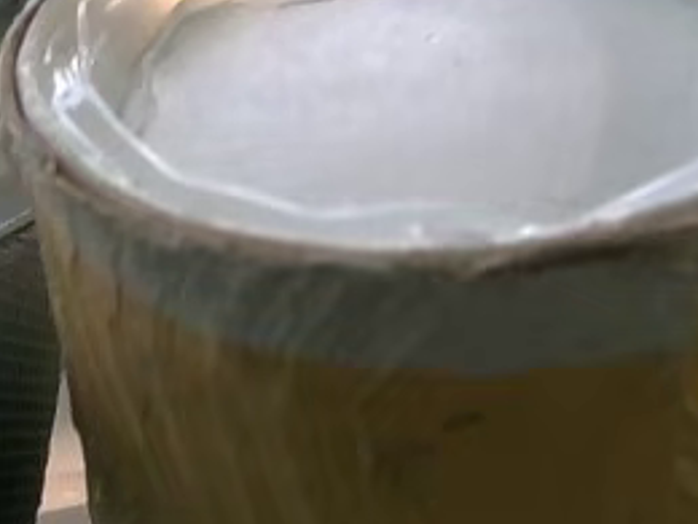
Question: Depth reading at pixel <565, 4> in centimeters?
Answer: 7.8

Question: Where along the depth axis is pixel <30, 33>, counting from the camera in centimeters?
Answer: 7.3

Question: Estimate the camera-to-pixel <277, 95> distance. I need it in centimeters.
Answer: 7.4

